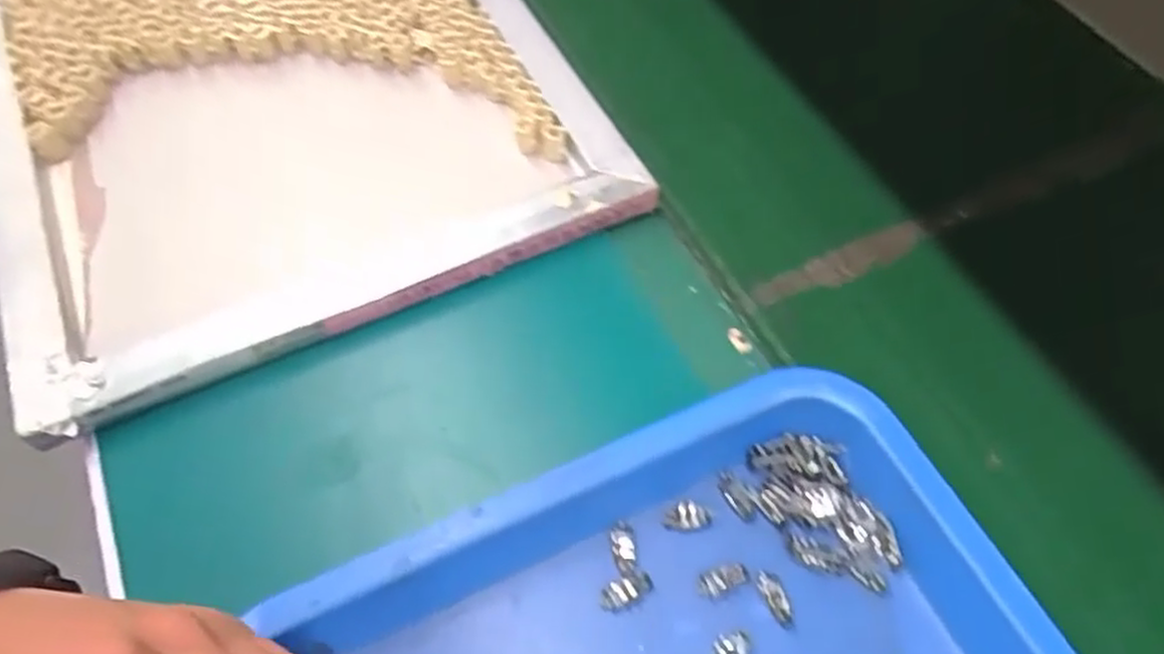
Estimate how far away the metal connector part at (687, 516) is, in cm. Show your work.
Edge pixels: (662, 517), (712, 517)
Actual size ≈ 2.5 cm
Size in the image = 712 - 662 = 50 px
Focal length ≈ 760 px
Depth = focal length × actual size / size in the image = 760 × 2.5 / 50 = 38.0 cm
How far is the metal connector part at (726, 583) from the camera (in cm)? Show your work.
Edge pixels: (699, 590), (746, 567)
Actual size ≈ 2.5 cm
Size in the image = √((746 - 699)² + (590 - 567)²) = 52 px
Depth = focal length × actual size / size in the image = 760 × 2.5 / 52 = 36.5 cm
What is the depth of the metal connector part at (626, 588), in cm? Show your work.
Edge pixels: (600, 604), (650, 577)
Actual size ≈ 2.6 cm
Size in the image = √((650 - 600)² + (604 - 577)²) = 57 px
Depth = focal length × actual size / size in the image = 760 × 2.6 / 57 = 34.7 cm
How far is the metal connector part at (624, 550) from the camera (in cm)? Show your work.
Edge pixels: (618, 524), (628, 571)
Actual size ≈ 2.3 cm
Size in the image = √((628 - 618)² + (571 - 524)²) = 48 px
Depth = focal length × actual size / size in the image = 760 × 2.3 / 48 = 36.4 cm
